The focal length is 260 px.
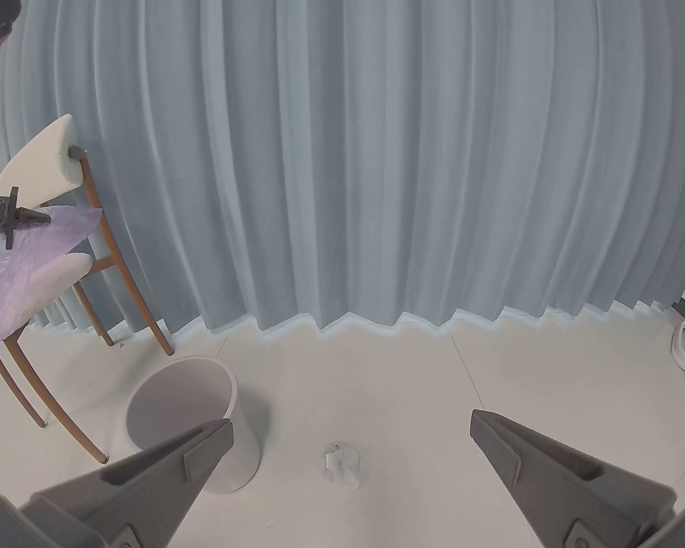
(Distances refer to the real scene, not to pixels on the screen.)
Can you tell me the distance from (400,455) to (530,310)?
69.4cm

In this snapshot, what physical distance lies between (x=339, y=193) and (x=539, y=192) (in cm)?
57.1

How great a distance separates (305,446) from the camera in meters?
0.519

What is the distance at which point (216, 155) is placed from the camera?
65.4 cm

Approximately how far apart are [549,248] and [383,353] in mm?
631

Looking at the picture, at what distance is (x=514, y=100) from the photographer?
1.649 feet

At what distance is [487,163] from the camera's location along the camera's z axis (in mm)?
599

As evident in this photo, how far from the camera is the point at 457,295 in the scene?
78.1 centimetres

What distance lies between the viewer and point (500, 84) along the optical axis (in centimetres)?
49.1

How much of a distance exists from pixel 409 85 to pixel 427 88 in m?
0.054

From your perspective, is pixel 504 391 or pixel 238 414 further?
pixel 504 391

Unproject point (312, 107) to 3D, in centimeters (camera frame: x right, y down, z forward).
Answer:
(-7.1, -37.5, 53.0)

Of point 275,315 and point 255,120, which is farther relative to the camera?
point 275,315

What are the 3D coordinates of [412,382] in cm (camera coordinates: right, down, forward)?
(19.0, 29.6, 65.5)

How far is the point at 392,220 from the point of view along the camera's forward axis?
66.2 centimetres

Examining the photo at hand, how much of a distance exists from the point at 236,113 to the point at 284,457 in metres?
0.814

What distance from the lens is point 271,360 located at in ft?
2.505

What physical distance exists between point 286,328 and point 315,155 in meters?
0.577

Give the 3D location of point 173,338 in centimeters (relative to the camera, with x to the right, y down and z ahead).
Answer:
(-64.5, 23.1, 86.0)

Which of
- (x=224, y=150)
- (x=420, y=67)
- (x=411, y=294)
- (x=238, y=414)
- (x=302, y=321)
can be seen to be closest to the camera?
(x=238, y=414)

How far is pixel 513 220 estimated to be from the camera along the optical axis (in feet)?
2.128

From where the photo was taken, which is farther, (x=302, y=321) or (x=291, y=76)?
(x=302, y=321)

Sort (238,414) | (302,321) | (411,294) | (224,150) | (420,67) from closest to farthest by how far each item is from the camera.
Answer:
(238,414) < (420,67) < (224,150) < (411,294) < (302,321)
